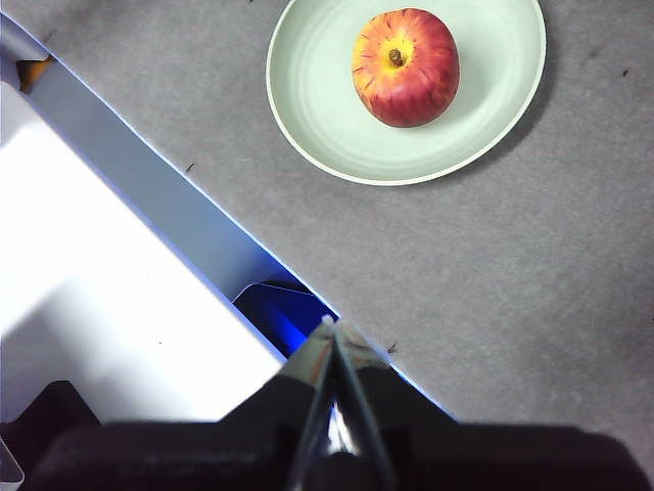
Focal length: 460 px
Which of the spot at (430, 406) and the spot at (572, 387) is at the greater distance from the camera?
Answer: the spot at (572, 387)
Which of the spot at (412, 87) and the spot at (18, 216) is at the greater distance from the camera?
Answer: the spot at (18, 216)
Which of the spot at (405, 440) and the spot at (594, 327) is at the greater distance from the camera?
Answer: the spot at (594, 327)
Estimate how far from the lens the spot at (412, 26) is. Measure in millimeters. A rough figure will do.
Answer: 286 mm
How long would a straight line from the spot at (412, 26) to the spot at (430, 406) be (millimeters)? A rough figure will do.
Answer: 261 mm
